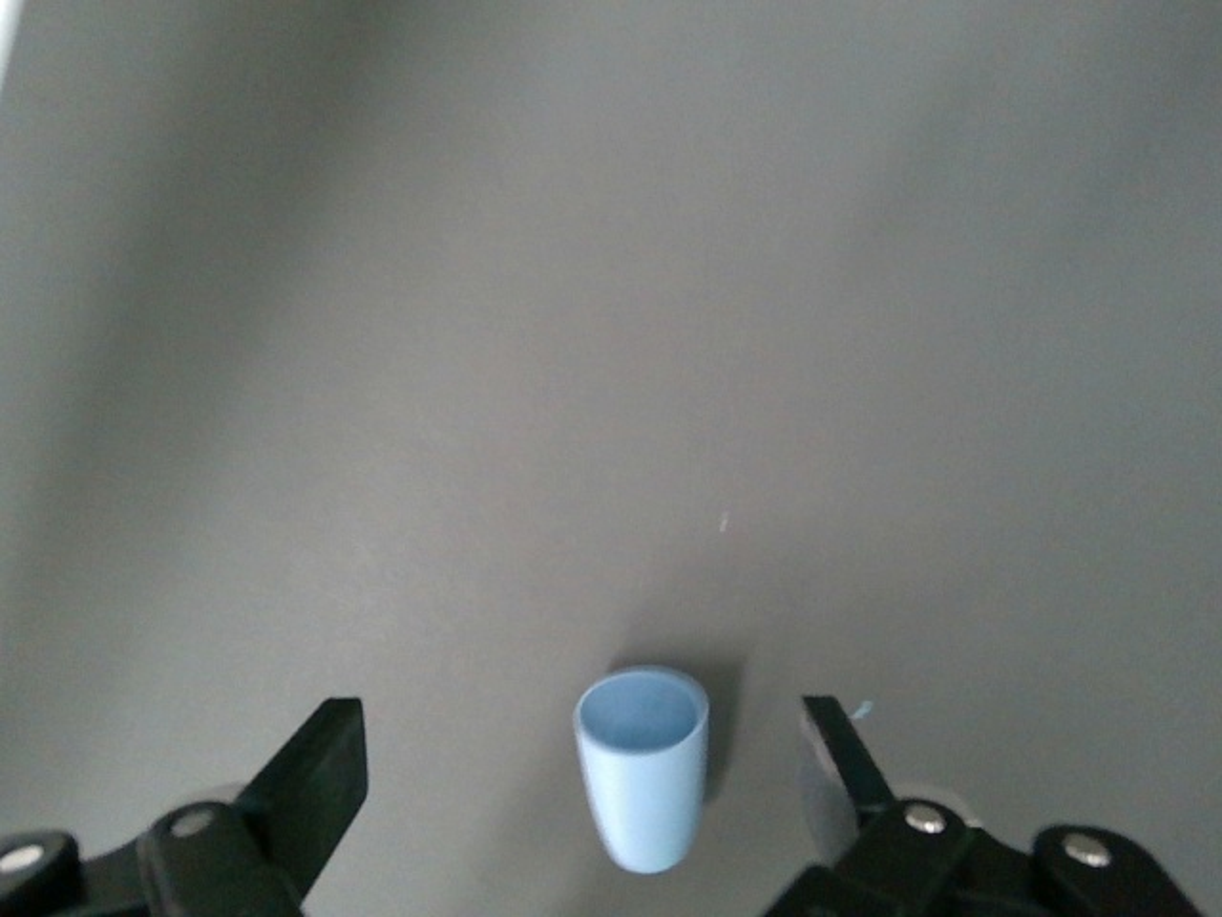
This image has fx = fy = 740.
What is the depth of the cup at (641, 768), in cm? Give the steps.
Physical span ≈ 12.9 cm
Opposite edges: (641, 665), (641, 874)
Span in pixels = 874 - 665 = 209 px
Distance from the camera = focal length · physical span / span in pixels = 740 · 12.9 / 209 = 45.7 cm
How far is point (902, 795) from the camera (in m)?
0.484
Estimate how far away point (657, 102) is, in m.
0.392
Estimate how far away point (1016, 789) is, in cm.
47.7
